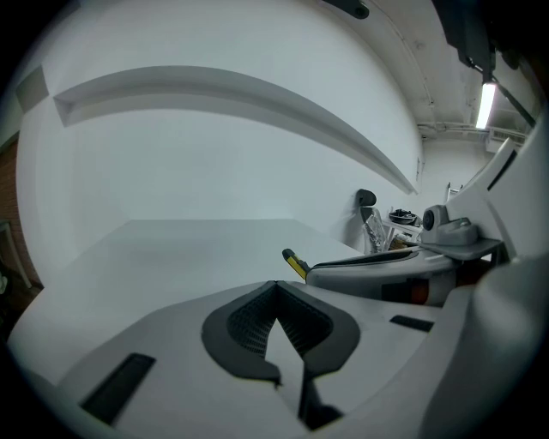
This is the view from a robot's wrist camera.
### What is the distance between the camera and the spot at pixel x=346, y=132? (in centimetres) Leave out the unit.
83.3

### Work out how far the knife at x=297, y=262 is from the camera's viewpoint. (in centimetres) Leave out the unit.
12.7

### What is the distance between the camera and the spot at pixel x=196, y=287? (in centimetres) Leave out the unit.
24.0

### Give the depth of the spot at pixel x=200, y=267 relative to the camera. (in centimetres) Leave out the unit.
30.9

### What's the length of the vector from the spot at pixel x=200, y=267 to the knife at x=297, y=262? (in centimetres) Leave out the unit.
30.0

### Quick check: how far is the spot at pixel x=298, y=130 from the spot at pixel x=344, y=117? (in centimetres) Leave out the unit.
34.7

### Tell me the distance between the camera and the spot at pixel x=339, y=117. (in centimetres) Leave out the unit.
66.9

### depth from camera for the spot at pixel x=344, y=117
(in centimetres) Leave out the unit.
68.8

